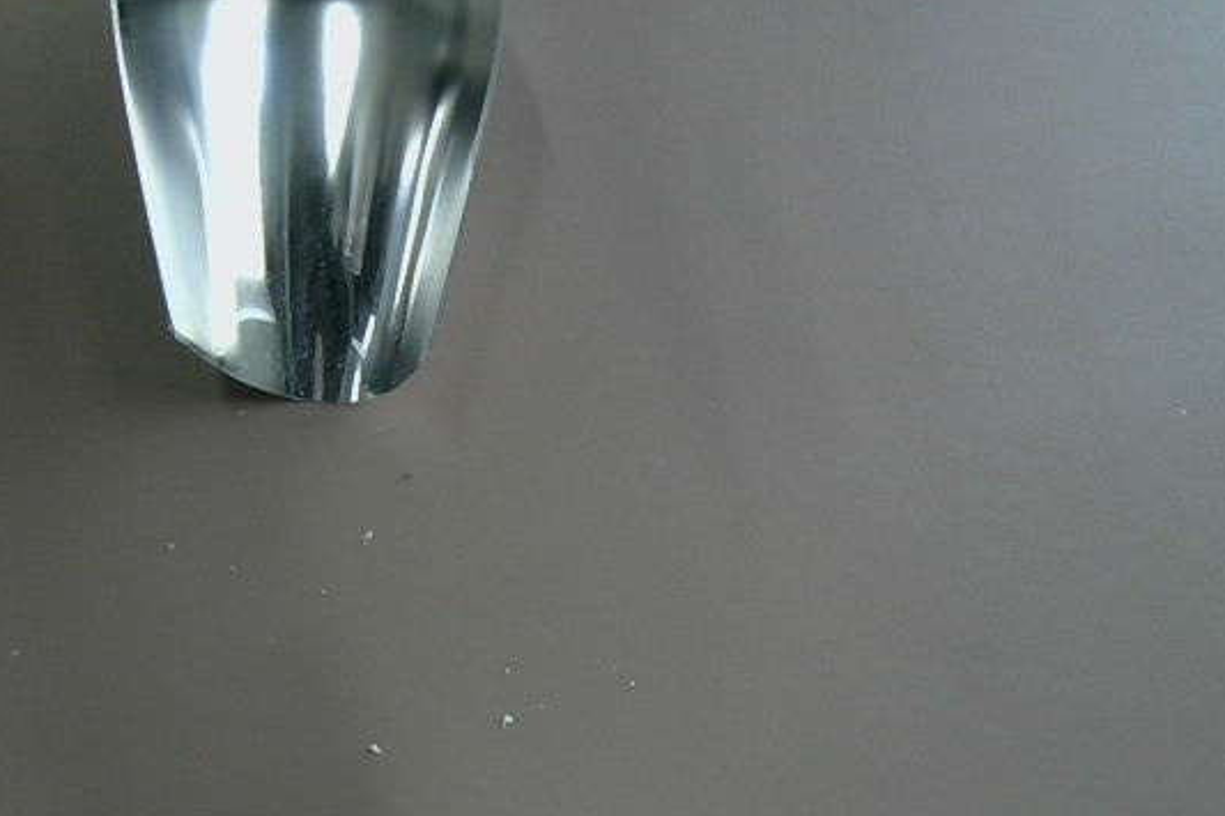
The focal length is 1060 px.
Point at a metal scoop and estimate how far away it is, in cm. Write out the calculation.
Pixel: (306, 125)
Opposite edges: (145, 197), (465, 197)
Size in pixels = 465 - 145 = 320 px
Actual size ≈ 8.1 cm
Depth = focal length * actual size / size in pixels = 1060 * 8.1 / 320 = 26.8 cm
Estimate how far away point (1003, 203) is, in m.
0.313
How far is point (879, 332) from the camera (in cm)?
31.3
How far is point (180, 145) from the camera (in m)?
0.271
